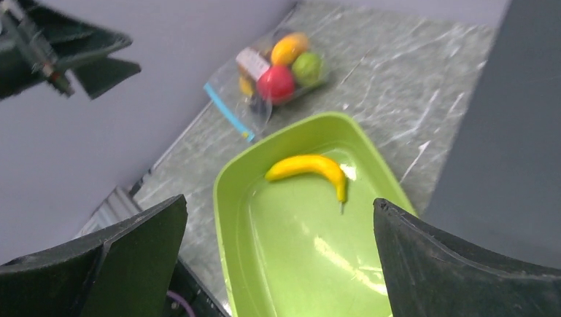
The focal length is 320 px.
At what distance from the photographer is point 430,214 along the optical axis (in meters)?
0.235

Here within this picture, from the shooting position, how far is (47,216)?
720 mm

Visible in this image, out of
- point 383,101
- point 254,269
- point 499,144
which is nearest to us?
point 499,144

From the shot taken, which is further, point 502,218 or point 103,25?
point 103,25

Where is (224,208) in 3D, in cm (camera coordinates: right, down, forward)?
(-9.7, 8.7, 54.9)

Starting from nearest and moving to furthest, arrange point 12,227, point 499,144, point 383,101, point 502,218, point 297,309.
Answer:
point 502,218 < point 499,144 < point 297,309 < point 383,101 < point 12,227

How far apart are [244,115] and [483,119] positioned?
1.713ft

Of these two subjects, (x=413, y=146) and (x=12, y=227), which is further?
(x=12, y=227)

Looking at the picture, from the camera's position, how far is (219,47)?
0.831 meters

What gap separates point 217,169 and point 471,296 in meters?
0.655

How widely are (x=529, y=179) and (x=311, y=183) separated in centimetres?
39.1

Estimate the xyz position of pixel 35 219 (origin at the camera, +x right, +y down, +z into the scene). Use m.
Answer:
(-0.541, 0.135, 0.705)

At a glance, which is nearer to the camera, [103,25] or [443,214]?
[443,214]

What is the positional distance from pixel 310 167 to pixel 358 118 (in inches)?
5.75

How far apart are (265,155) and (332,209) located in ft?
0.515

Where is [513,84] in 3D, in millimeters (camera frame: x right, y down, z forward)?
(183, -58, 242)

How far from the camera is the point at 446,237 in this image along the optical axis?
0.304 ft

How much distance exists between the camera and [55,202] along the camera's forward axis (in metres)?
0.718

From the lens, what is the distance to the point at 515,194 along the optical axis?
20.1 centimetres

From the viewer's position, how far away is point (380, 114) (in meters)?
0.594

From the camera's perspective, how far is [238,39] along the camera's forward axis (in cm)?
86.2

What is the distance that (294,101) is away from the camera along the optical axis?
0.704 meters

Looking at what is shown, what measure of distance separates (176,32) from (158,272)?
2.415ft
